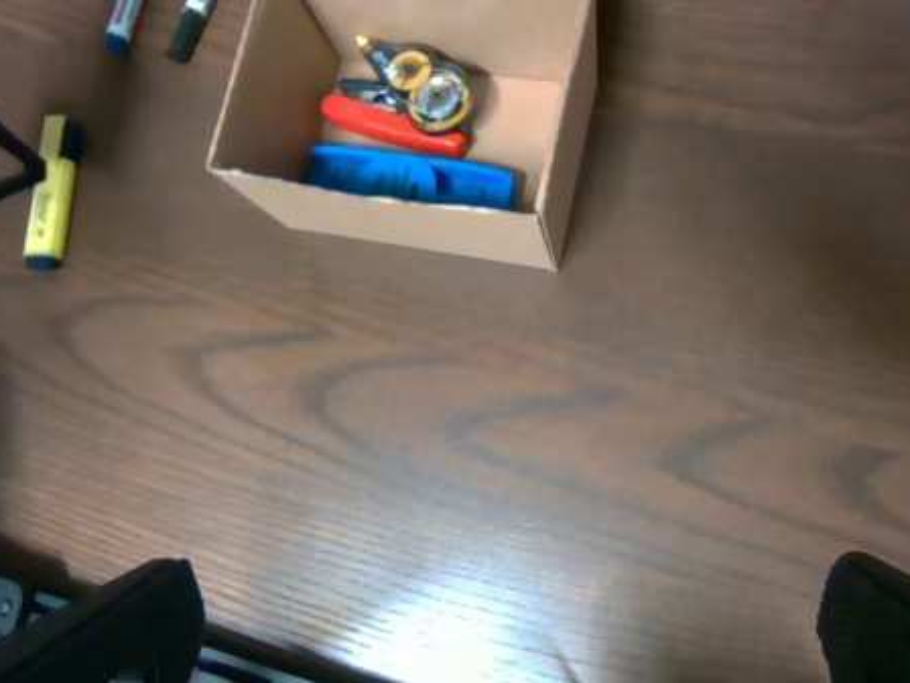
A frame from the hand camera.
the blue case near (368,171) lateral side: Left.
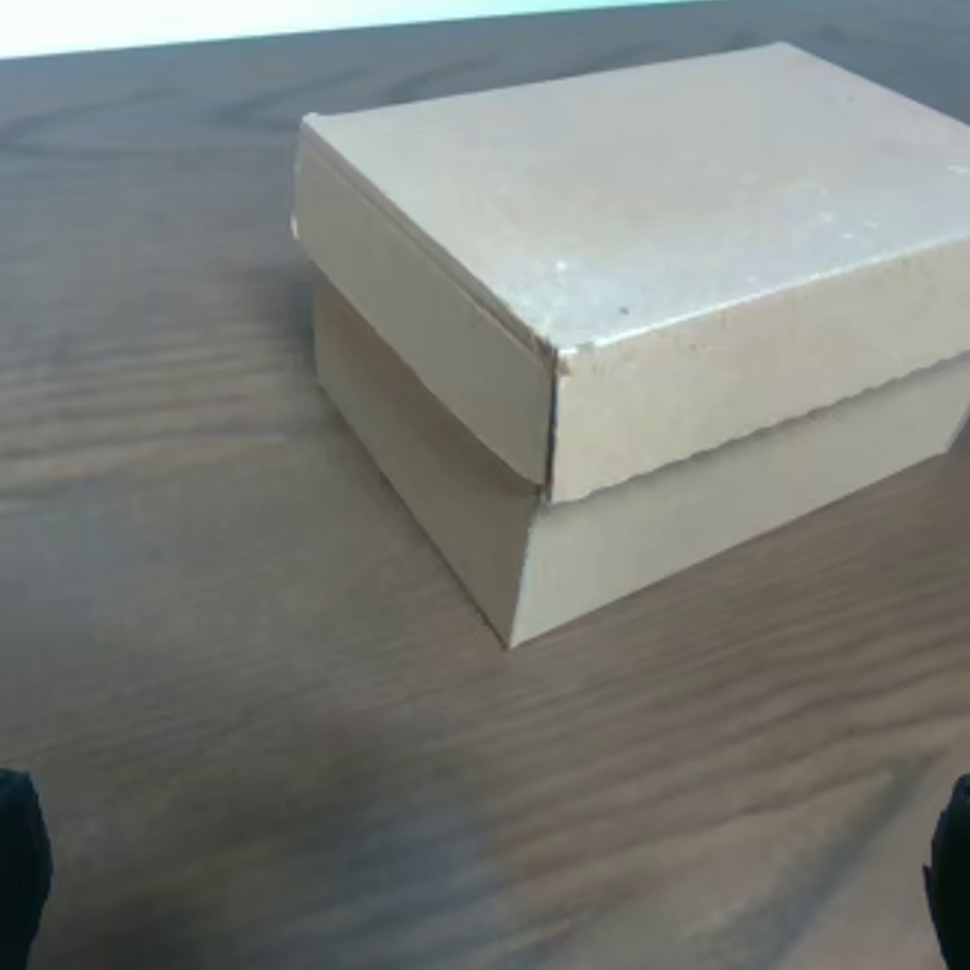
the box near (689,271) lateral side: Right.
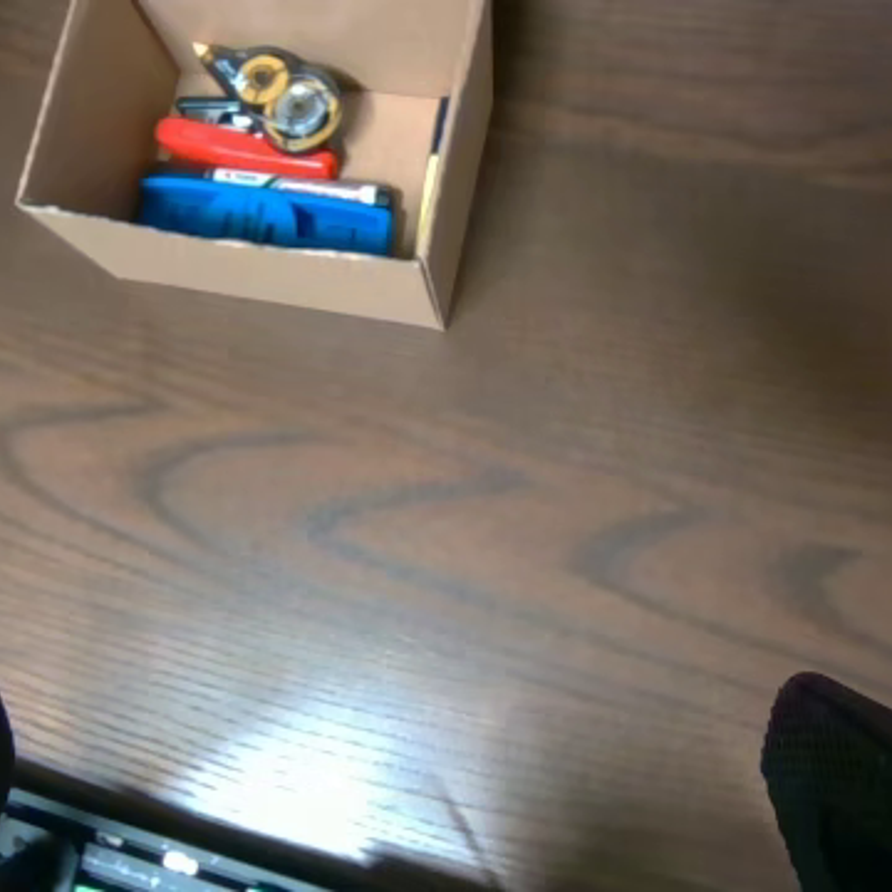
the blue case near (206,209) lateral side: Left.
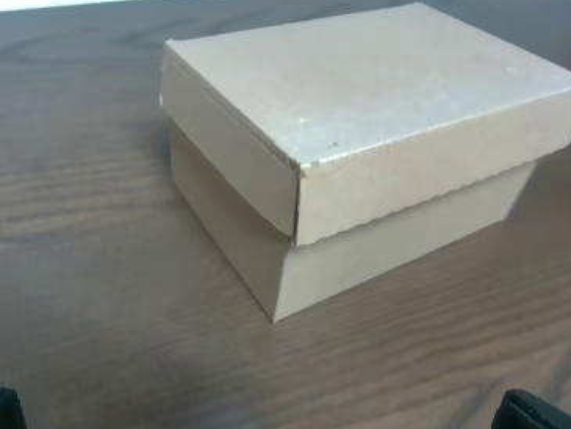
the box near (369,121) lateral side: Right.
